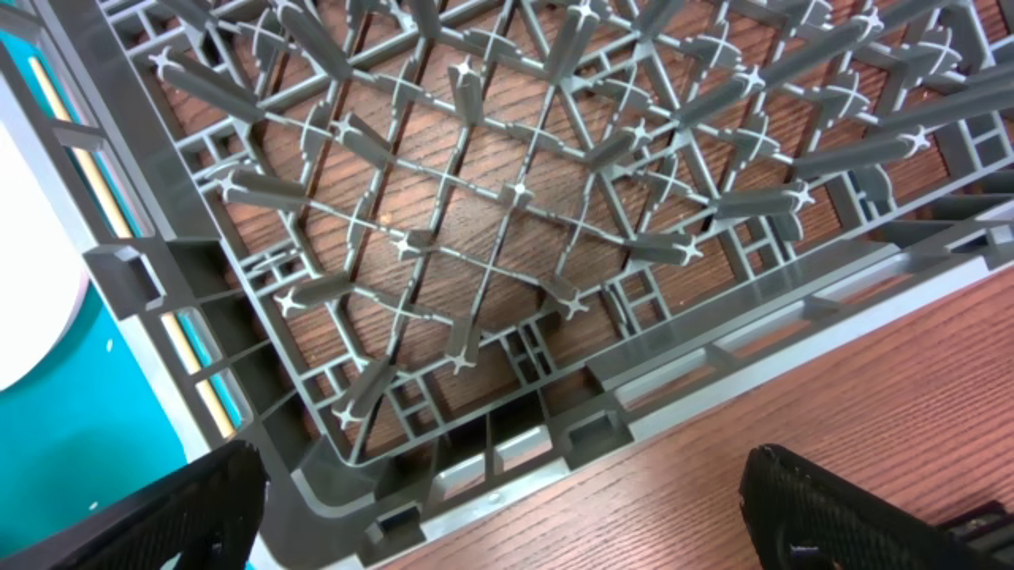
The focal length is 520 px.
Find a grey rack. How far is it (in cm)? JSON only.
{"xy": [365, 504], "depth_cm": 24.8}
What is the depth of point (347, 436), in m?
0.30
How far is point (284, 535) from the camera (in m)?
0.22
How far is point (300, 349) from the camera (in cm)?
29.5
